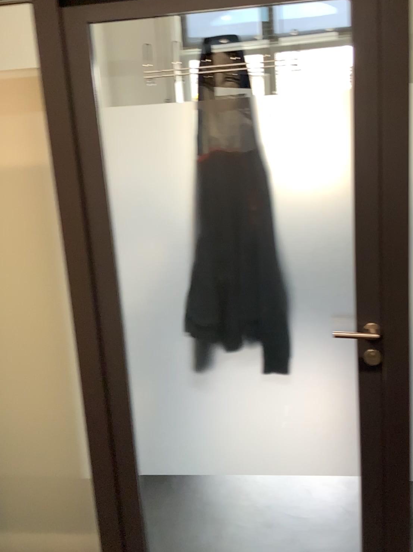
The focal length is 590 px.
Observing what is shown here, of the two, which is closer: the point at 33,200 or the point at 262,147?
the point at 262,147

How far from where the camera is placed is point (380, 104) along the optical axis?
1.65 meters

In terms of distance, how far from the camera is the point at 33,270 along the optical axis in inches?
78.9

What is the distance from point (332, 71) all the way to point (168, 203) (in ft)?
2.03

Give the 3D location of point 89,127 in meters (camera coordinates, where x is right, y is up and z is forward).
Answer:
(-0.35, 0.45, 1.80)

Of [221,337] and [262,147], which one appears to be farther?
[221,337]

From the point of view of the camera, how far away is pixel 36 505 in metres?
2.26

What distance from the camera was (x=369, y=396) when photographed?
6.08 feet

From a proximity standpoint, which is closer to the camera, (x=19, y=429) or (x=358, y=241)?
(x=358, y=241)

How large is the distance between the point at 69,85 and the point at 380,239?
3.36ft

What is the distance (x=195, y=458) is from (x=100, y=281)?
672 millimetres

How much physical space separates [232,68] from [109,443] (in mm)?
1278

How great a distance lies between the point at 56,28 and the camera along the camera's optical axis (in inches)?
67.6

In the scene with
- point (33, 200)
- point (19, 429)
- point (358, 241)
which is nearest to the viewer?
point (358, 241)

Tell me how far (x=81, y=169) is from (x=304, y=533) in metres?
1.71

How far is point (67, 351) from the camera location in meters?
2.02

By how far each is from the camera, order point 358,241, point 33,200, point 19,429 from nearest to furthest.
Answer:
point 358,241 → point 33,200 → point 19,429

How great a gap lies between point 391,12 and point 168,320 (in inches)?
43.8

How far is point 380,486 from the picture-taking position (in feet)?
6.29

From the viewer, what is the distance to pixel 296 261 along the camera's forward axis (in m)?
1.83

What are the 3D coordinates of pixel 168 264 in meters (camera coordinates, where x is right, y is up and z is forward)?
(-0.12, 0.04, 1.88)

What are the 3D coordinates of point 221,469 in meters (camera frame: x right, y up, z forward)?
(0.05, -0.64, 1.97)

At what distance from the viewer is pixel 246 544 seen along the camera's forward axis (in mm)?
2413
